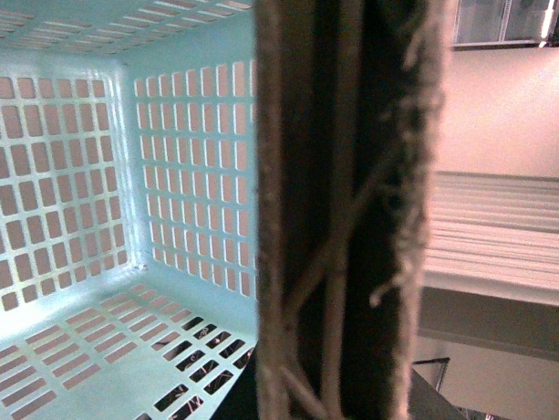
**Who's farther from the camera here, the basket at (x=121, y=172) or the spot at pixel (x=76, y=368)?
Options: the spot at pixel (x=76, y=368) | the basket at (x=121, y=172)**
the basket at (x=121, y=172)

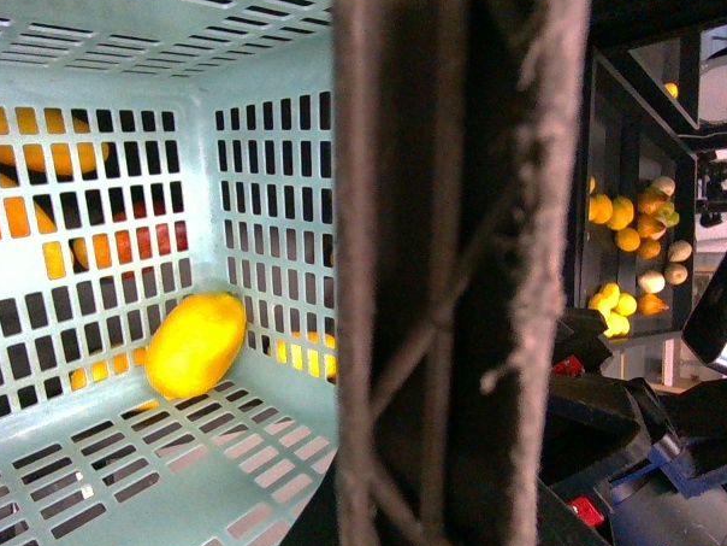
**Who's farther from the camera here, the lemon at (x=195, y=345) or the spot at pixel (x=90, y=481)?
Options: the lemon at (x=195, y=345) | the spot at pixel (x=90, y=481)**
the lemon at (x=195, y=345)

